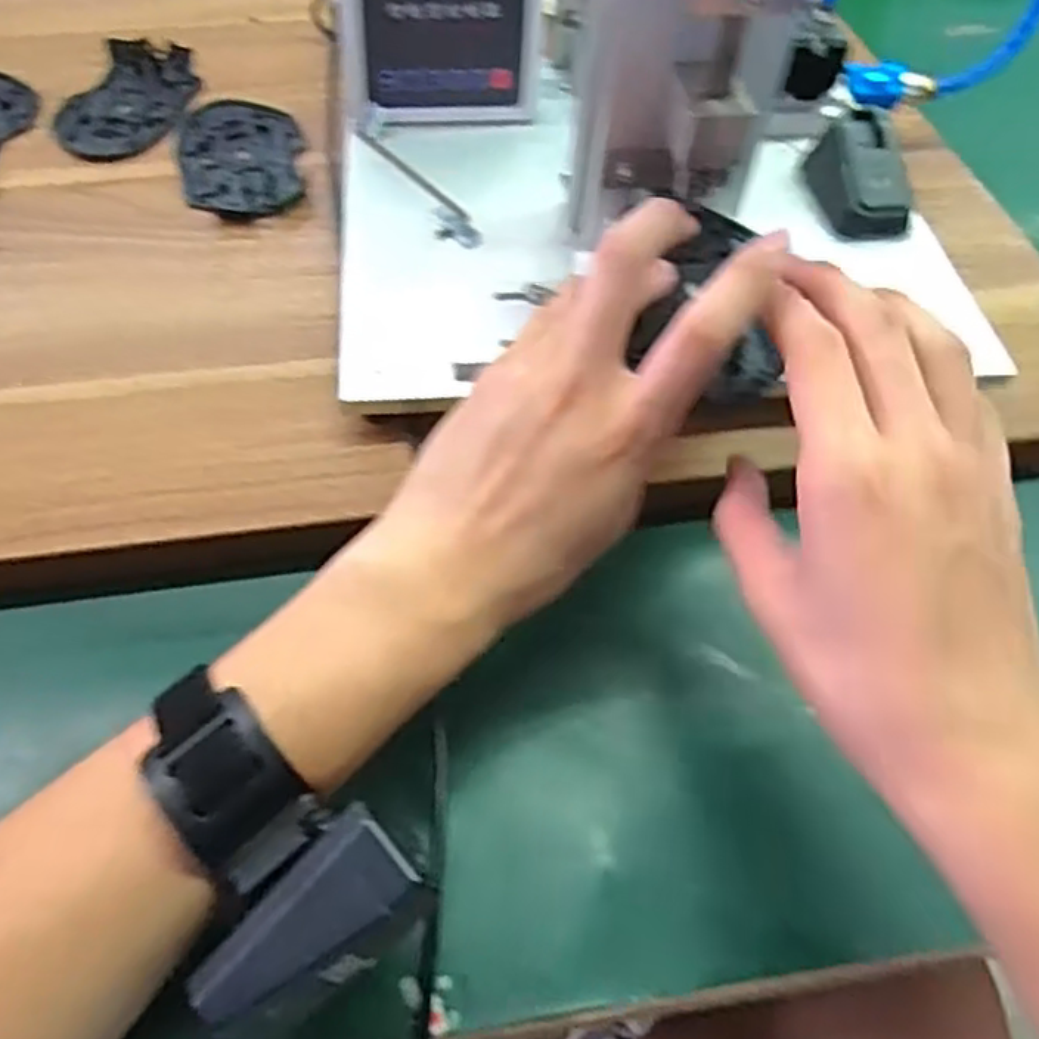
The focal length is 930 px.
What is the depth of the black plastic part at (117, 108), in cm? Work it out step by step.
Edge pixels: (170, 42), (84, 161)
Actual size ≈ 9.1 cm
Apparent size = √((170 − 84)² + (161 − 42)²) = 147 px
Distance = focal length × actual size / apparent size = 930 × 9.1 / 147 = 57.6 cm
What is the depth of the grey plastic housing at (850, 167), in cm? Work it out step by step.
Edge pixels: (855, 108), (855, 241)
Actual size ≈ 6.9 cm
Apparent size = 241 − 108 = 133 px
Distance = focal length × actual size / apparent size = 930 × 6.9 / 133 = 48.2 cm
